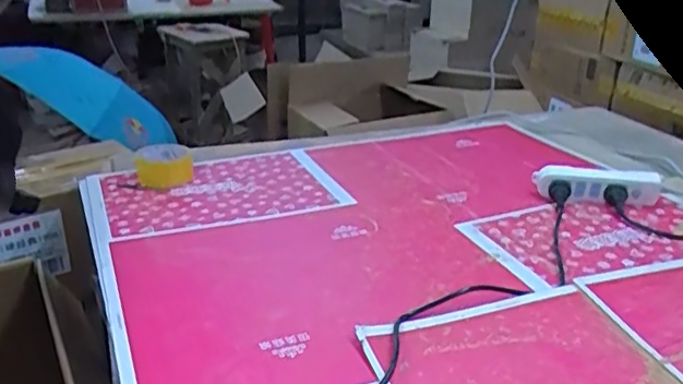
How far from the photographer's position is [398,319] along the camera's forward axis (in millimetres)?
765

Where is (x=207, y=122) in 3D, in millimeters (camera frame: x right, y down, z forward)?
(-590, -306, 2796)

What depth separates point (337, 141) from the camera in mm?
1383

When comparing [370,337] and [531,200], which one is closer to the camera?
[370,337]

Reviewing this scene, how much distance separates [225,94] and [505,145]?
1071 millimetres

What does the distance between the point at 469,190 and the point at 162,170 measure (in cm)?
53.5

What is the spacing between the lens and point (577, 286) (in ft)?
2.75

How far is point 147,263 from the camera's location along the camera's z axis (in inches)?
34.42

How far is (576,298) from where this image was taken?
81.7 cm

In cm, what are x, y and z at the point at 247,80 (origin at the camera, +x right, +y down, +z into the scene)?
(-31.0, -36.7, 208.0)

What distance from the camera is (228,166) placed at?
117.3 centimetres

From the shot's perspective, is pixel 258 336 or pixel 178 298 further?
pixel 178 298

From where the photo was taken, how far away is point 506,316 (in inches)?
30.63

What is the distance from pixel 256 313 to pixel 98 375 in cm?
45.5

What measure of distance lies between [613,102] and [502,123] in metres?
1.41

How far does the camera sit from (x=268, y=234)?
964 mm

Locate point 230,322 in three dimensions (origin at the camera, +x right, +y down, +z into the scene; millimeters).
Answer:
(-130, 153, 744)

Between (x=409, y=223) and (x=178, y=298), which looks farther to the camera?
(x=409, y=223)

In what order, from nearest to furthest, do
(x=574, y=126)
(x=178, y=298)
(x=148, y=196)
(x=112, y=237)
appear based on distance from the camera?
(x=178, y=298) → (x=112, y=237) → (x=148, y=196) → (x=574, y=126)

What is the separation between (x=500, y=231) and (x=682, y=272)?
255 mm

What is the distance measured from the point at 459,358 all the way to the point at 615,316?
0.22 meters

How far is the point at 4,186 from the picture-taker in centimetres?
83.8

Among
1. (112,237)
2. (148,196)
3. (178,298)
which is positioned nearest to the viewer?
(178,298)
